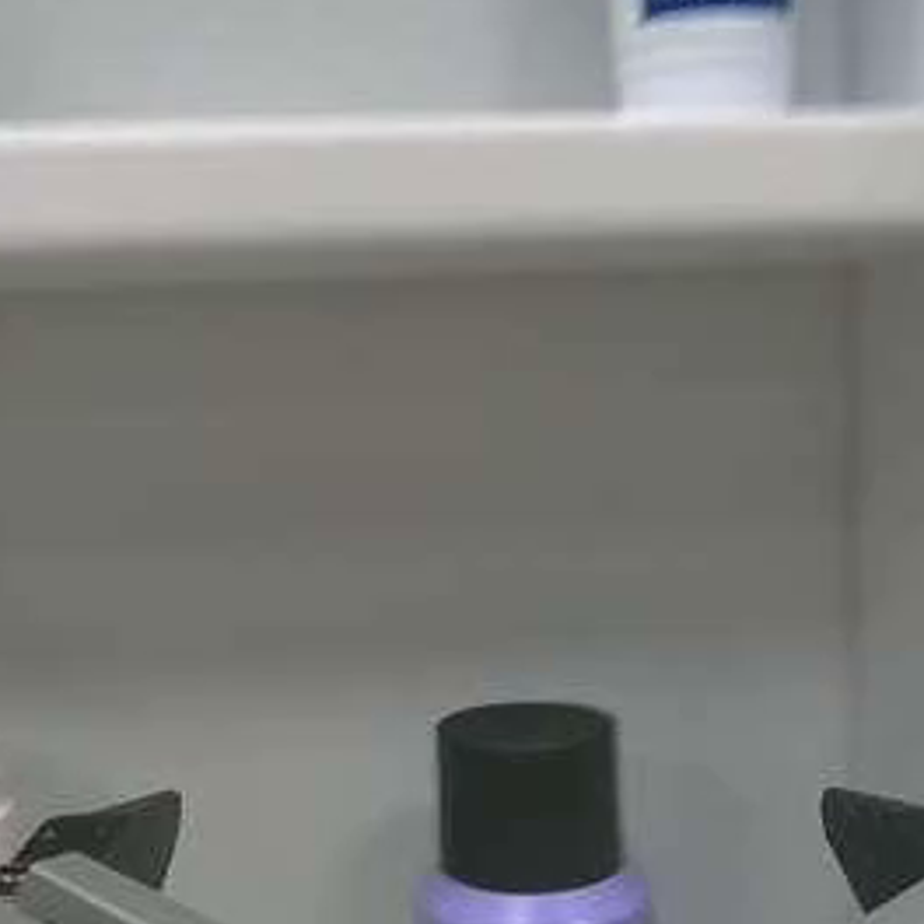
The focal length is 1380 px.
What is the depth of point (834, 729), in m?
0.309
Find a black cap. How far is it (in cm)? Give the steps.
Position in the image: (533, 813)
Edge pixels: (443, 801), (615, 794)
Apparent span = √((615 - 443)² + (801 - 794)²) = 172 px
Actual span ≈ 3.0 cm
Distance from the camera = focal length × actual span / apparent span = 1380 × 3.0 / 172 = 24.1 cm
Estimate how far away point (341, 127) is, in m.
0.199
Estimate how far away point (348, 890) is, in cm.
30.2
